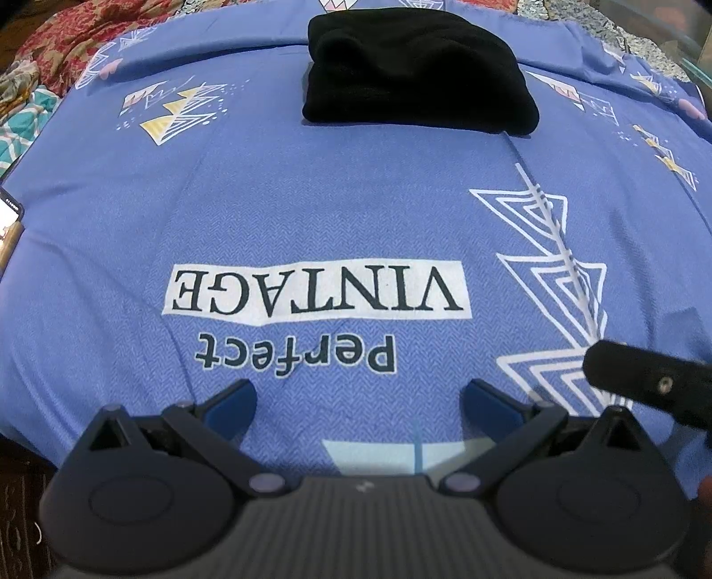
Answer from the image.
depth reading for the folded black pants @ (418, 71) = 20.7 cm
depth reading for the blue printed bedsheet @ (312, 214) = 19.3 cm
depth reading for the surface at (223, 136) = 23.9 cm
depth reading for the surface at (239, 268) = 17.4 cm
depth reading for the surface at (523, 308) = 15.9 cm
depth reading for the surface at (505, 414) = 10.3 cm
